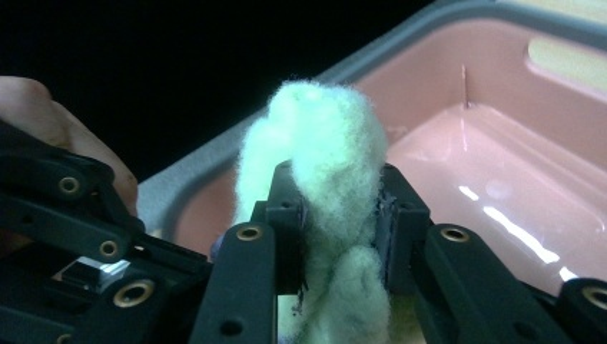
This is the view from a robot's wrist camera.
Please tell me the depth of point (285, 166) as seen from the camera. Give it in millimeters.
Answer: 97 millimeters
How far away does the glossy pink bin located at (503, 144) sit from the point where this was shot (millimeters)?
Answer: 230 millimeters
the depth at point (241, 263) (millimeters)?
Answer: 61 millimeters
Depth estimate for point (493, 255), please. Give it in millimeters.
Answer: 64 millimeters
